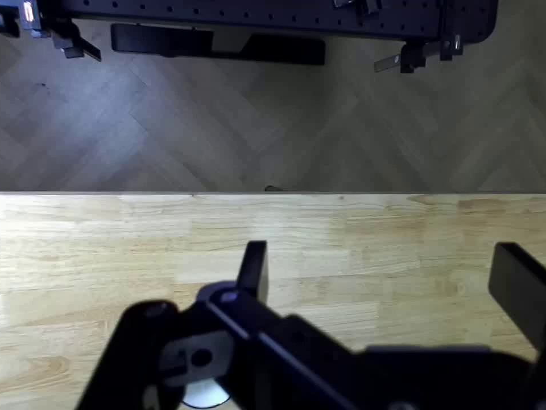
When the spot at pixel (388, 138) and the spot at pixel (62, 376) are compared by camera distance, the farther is the spot at pixel (388, 138).
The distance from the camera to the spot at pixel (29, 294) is 61.4 centimetres.
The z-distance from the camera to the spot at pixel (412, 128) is 146.4 centimetres.
